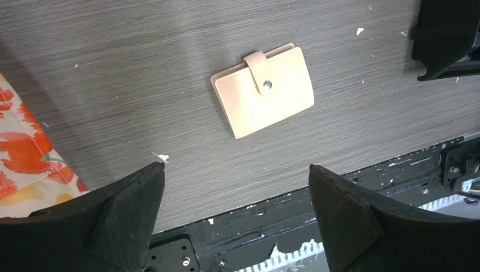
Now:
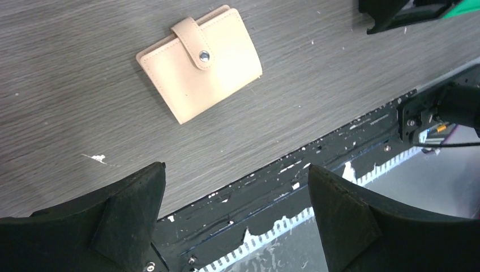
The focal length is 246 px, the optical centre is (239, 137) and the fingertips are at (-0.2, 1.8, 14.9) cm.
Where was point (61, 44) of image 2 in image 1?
[157, 62]
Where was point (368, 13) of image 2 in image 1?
[421, 61]
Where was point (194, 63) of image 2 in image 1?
[258, 89]
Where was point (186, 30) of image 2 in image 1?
[256, 61]
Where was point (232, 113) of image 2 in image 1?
[281, 135]
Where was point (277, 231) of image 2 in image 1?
[303, 253]
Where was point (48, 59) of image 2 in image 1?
[144, 72]
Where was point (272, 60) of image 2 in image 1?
[323, 94]
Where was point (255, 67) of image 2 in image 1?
[308, 98]
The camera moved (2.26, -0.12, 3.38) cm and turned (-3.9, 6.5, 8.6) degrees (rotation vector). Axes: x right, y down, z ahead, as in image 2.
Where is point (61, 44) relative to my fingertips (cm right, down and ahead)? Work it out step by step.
Same point in image 1: (157, 62)
Lens distortion: small
With the camera's turn undone = (157, 62) rotated by (3.9, -6.5, -8.6) degrees = (110, 55)
Parallax in x = 110 - 61 = 49 px
Pixels from centre = 110 - 239 = -129 px
Depth = (focal length * move right - pixels from centre * move ahead) / parallax = (246 * 2.26 - (-129) * 3.38) / 49 = (555.96 - (-436.02)) / 49 = 991.98 / 49 = 20.2 cm
Right of the camera ~ -14.8 cm
Down from the camera ~ -7.8 cm
From the fingertips = (right, down, depth) - fingertips = (-14.8, -7.8, 20.2) - (-0.2, 1.8, 14.9) = (-14.6, -9.6, 5.3) cm
Between the fingers? no
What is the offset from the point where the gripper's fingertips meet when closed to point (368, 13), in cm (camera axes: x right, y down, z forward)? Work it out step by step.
Same point in image 1: (421, 61)
Lens distortion: small
With the camera's turn undone = (421, 61) rotated by (3.9, -6.5, -8.6) degrees = (371, 25)
Parallax in y = 25 - 13 = 12 px
Pixels from centre = 25 - 137 = -112 px
Depth = (focal length * move down - pixels from centre * move ahead) / parallax = (246 * (-0.12) - (-112) * 3.38) / 12 = (-29.52 - (-378.56)) / 12 = 349.04 / 12 = 29.1 cm
Right of the camera ~ 15.5 cm
Down from the camera ~ -14.8 cm
From the fingertips = (right, down, depth) - fingertips = (15.5, -14.8, 29.1) - (-0.2, 1.8, 14.9) = (15.7, -16.6, 14.2) cm
Between the fingers? no
